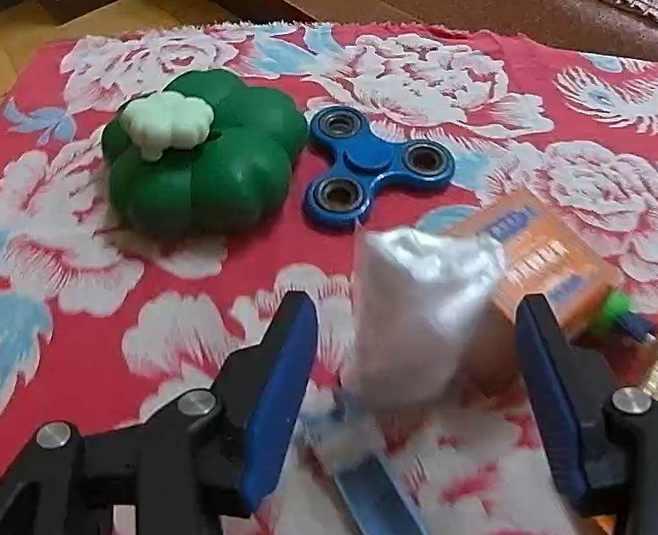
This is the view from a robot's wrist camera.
Give the depth of the orange carton near (x=538, y=260) relative to the camera.
14.8 cm
Give the depth of the red floral tablecloth near (x=14, y=373) relative to the camera.
17.0 cm
Give the depth of the green clover-shaped toy near (x=201, y=156) relative to the camera.
19.7 cm
Give the depth of the crumpled white plastic bag near (x=422, y=323) relative to the camera.
11.6 cm
Give the depth of the blue fidget spinner near (x=376, y=169) relative to the camera.
22.0 cm
Give the depth of the surface at (x=28, y=136) relative to the camera.
24.4 cm
Any idea how far the crumpled white plastic bag near (x=422, y=323) is from the orange carton near (x=538, y=260)?
5.5 cm
Compare the depth of the surface at (x=630, y=154) and the surface at (x=571, y=7). Which is farther?
the surface at (x=571, y=7)
